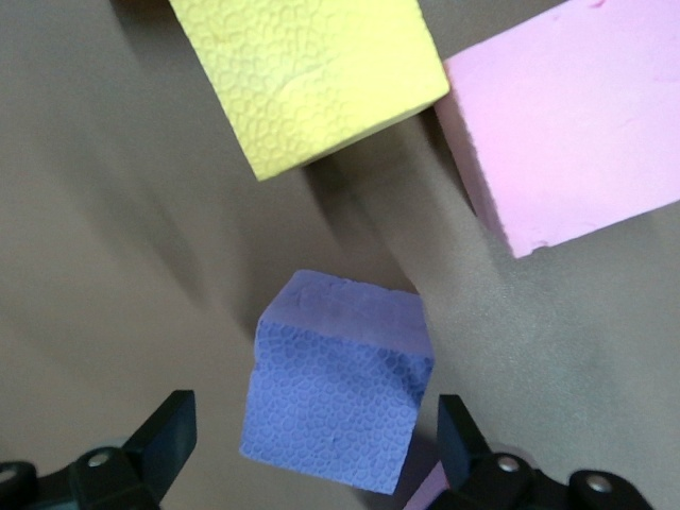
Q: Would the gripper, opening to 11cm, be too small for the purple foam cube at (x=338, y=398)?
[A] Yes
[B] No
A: B
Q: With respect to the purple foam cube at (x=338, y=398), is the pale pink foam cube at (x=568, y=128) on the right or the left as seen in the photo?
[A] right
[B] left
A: A
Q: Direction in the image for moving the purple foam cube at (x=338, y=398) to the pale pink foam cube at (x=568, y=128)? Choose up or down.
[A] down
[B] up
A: B
